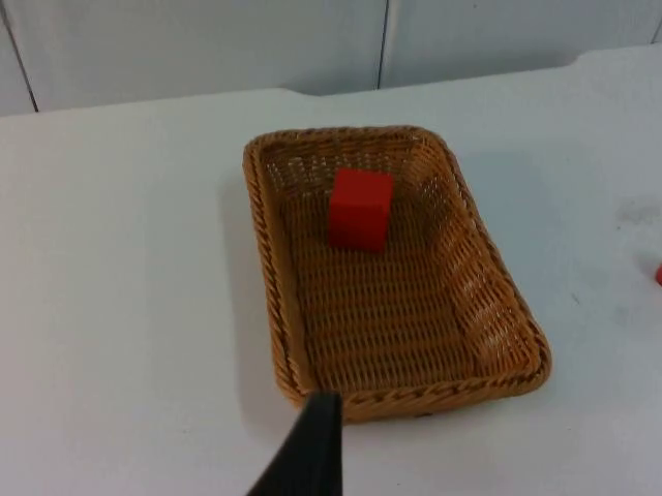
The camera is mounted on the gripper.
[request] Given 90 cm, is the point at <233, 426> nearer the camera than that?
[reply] yep
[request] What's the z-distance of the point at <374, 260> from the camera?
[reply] The depth is 55.2 cm.
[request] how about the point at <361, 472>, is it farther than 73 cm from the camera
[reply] nope
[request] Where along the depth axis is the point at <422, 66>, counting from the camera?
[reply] Close to 81.1 cm.
